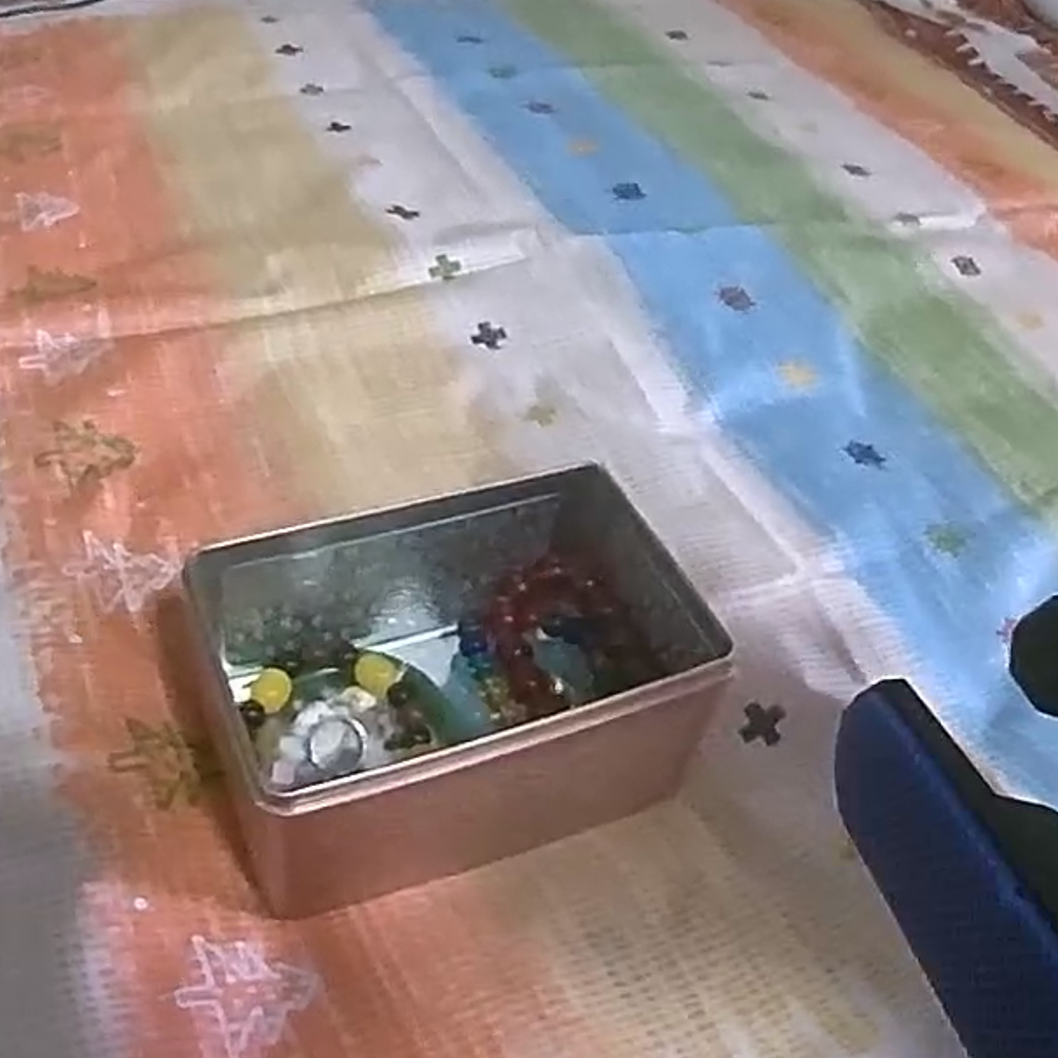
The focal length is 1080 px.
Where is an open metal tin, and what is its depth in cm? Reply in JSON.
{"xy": [568, 793], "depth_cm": 29.0}
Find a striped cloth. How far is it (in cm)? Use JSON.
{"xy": [206, 330], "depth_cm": 48.9}
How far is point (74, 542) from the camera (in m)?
0.384
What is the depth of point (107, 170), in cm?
59.4
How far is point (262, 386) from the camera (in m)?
0.465
